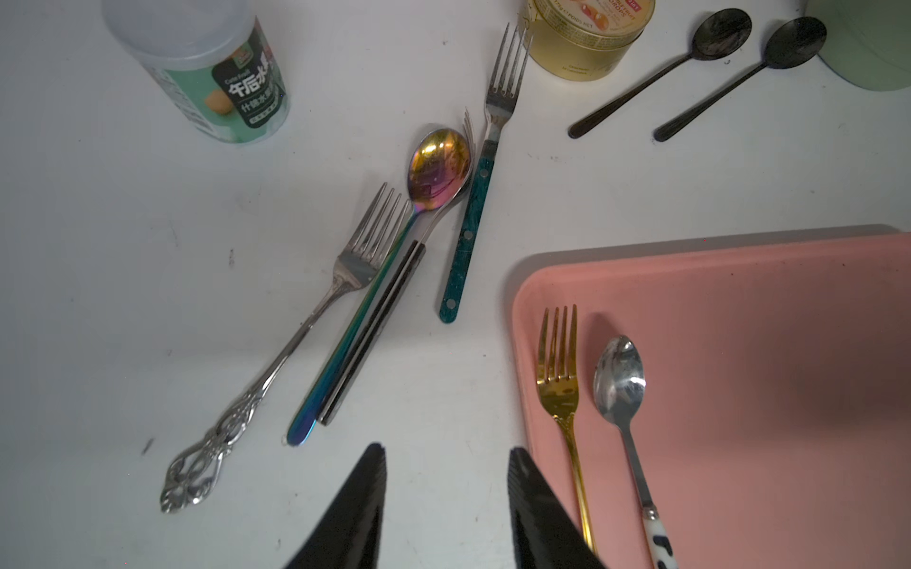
After rotating this photo by 360 degrees, is the silver fork at pixel <191, 477> to the left or right of the iridescent spoon at pixel <441, 160>?
A. left
B. right
-> A. left
On a round trip from its current spot to the silver fork at pixel <191, 477> and back, does the gripper's return leg head left in the camera view?
A. yes
B. no
-> B. no
If the arm reached for the image centre instead of the pink tray at pixel <770, 334>, which way would it need to shift to reach the pink tray at pixel <770, 334>, left or right?
A. right
B. left
-> A. right
Of the two sideways gaps around the pink tray at pixel <770, 334>, is the gap to the left border the smaller one?
A. no
B. yes
-> A. no
